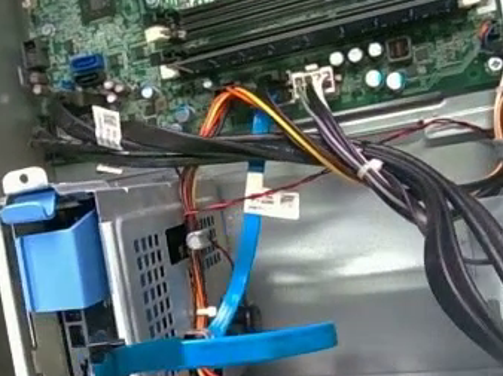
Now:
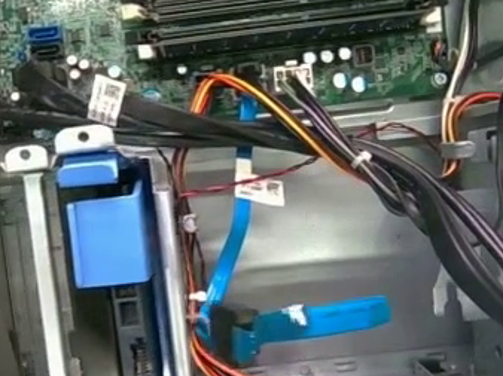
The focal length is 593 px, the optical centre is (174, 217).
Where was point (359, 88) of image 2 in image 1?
[395, 85]
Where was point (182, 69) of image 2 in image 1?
[207, 83]
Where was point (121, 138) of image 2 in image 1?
[133, 162]
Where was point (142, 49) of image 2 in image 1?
[162, 70]
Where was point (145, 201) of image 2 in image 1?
[93, 232]
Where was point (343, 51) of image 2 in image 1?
[372, 47]
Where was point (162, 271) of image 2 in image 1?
[110, 296]
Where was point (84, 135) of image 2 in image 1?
[24, 177]
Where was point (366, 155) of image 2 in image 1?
[375, 163]
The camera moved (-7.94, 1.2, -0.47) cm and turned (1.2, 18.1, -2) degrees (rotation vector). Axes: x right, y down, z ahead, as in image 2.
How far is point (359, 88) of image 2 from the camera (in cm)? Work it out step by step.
Match in image 1: (395, 85)
Lens distortion: small
With the camera's turn undone = (395, 85) rotated by (-1.2, -18.1, 2) degrees = (202, 110)
Parallax in x = 202 - 359 = -157 px
Pixels from centre = 202 - 174 = 28 px
Depth = (focal length · move right - pixels from centre · move ahead) / parallax = (593 · (-7.94) - 28 · (-0.47)) / (-157) = (-4708.42 - (-13.16)) / (-157) = -4695.26 / (-157) = 29.9 cm
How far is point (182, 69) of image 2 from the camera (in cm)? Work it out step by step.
Match in image 1: (207, 83)
Lens distortion: small
With the camera's turn undone = (207, 83) rotated by (-1.2, -18.1, 2) degrees = (21, 90)
Parallax in x = 21 - 182 = -161 px
Pixels from centre = 21 - 174 = -153 px
Depth = (focal length · move right - pixels from centre · move ahead) / parallax = (593 · (-7.94) - (-153) · (-0.47)) / (-161) = (-4708.42 - 71.91) / (-161) = -4780.33 / (-161) = 29.7 cm
